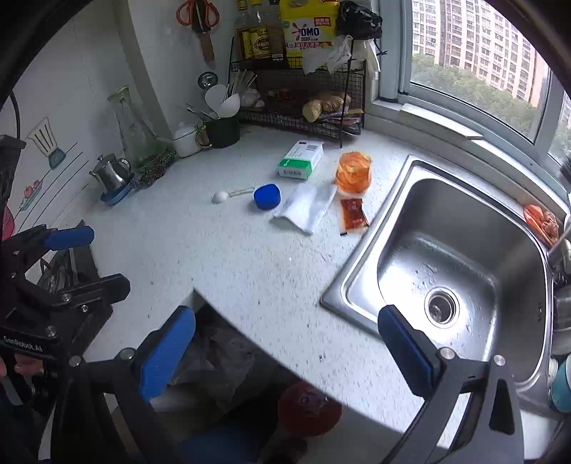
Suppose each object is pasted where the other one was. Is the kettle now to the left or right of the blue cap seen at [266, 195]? Right
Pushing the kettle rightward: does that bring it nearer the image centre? Yes
